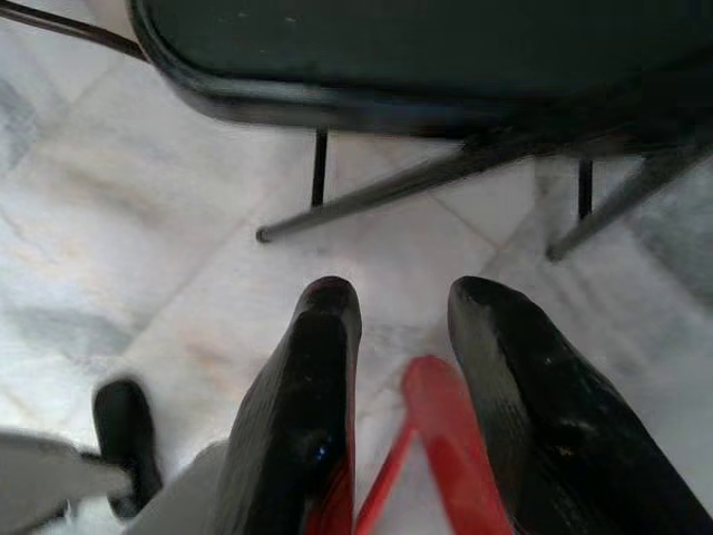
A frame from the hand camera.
Q: what is distance of the surface at x=396, y=22 to the camera
Answer in a sentence.
A: That's 24.2 cm.
Q: How much distance separates the camera from the surface at x=588, y=35? Answer in a sentence.
A: That's 24.4 cm.
Q: i need the depth for the surface at x=683, y=301
Tell me briefly.
A: 64.1 cm, roughly.
Q: What's the camera depth reading for the surface at x=194, y=161? Tell me briefly.
A: Somewhere near 65.8 cm.
Q: Check whether the distance from the camera to the surface at x=71, y=167 is below 90 cm.
A: Yes.
Q: The surface at x=683, y=301 is how far from the surface at x=71, y=167? Answer in a sentence.
A: It comes to 90.9 cm.
Q: For this image, determine the depth of the surface at x=213, y=309. Tell me briefly.
A: 64.1 cm, roughly.
